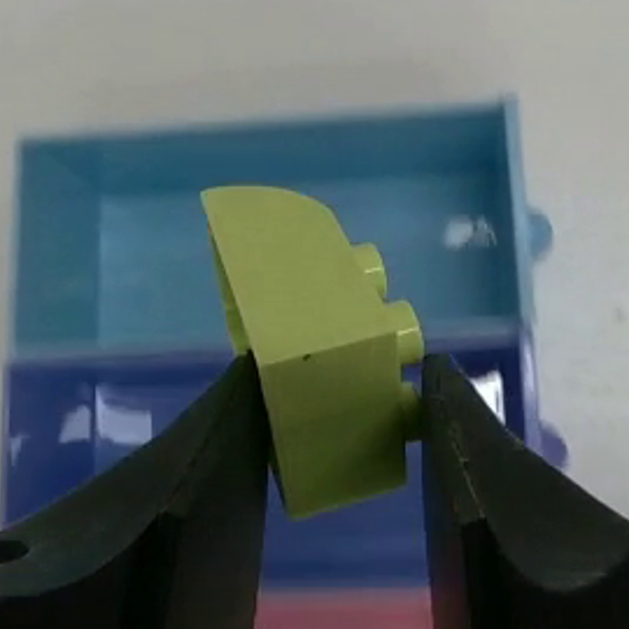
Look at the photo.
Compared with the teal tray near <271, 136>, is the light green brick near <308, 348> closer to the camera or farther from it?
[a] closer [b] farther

a

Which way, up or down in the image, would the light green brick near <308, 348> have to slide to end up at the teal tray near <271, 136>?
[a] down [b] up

b

